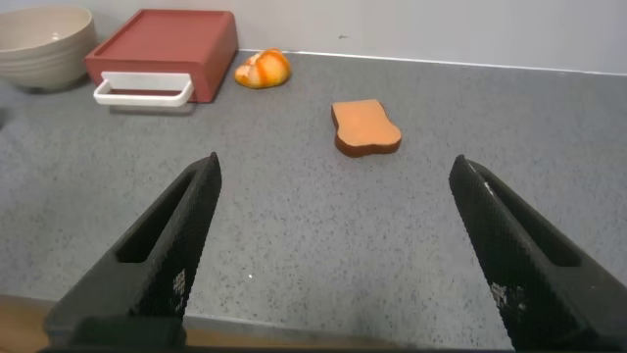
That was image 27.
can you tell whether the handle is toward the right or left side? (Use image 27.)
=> left
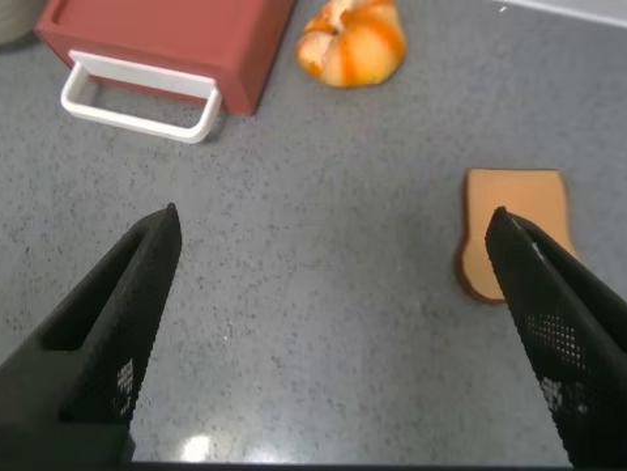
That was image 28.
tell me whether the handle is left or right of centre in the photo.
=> left
